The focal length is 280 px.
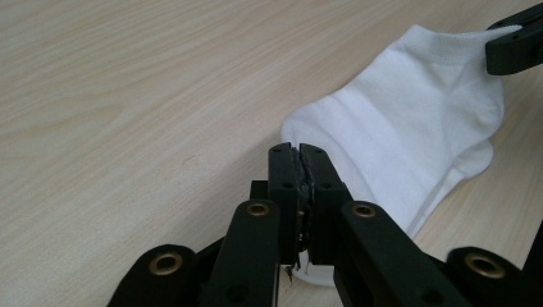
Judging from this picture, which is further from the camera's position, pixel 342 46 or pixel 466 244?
pixel 342 46

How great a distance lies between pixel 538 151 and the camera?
209mm

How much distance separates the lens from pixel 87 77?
0.19 m

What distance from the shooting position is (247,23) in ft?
0.79

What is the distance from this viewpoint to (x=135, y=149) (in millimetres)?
165

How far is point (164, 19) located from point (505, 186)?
284mm

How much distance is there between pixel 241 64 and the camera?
0.21 m

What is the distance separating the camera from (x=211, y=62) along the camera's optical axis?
0.689ft

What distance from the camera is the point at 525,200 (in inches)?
7.27

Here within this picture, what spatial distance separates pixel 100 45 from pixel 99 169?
10.5 centimetres

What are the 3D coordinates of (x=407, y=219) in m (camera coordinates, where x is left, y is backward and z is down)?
(-0.077, -0.157, 0.037)

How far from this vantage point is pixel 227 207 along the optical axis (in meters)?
0.15

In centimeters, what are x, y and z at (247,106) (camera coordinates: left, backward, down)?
(1.7, -19.3, -3.3)

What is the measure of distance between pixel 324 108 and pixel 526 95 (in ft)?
0.68

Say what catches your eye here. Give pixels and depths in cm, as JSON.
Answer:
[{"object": "sock", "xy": [410, 120], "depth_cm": 18.5}]

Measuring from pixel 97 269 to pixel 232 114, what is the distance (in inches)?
4.49

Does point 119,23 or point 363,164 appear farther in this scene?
point 119,23

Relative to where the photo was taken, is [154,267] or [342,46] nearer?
[154,267]
